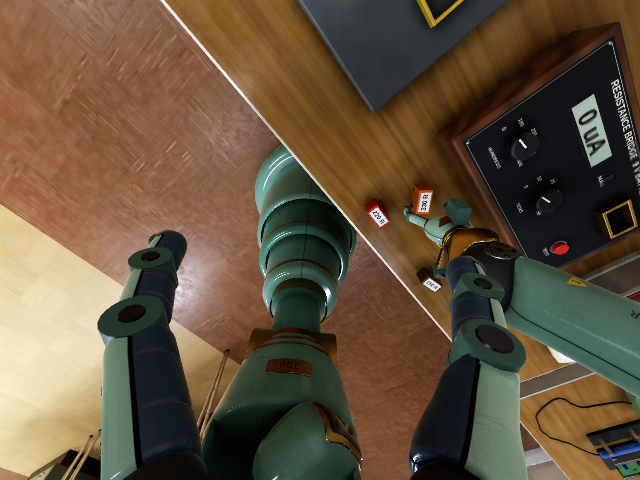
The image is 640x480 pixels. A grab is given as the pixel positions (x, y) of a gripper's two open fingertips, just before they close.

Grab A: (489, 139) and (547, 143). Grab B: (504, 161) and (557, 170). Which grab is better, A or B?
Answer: A

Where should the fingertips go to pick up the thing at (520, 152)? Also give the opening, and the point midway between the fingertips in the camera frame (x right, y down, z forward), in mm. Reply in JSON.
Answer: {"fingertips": [[504, 165], [530, 123]], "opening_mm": 53, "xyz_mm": [247, -119, 336]}

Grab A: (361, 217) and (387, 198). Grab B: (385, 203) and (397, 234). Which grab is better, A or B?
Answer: A

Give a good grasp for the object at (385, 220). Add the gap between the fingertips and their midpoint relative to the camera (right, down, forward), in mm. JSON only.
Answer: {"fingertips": [[365, 218], [387, 202]], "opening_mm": 45, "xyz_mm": [96, -49, 457]}

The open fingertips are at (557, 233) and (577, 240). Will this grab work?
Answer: No

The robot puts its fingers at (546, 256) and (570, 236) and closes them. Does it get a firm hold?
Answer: Yes

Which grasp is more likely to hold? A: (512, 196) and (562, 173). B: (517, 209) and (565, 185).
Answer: B

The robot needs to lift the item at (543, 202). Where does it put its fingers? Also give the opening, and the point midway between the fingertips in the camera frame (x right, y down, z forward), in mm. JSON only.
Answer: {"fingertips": [[525, 213], [556, 180]], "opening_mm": 53, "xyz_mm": [304, -59, 369]}

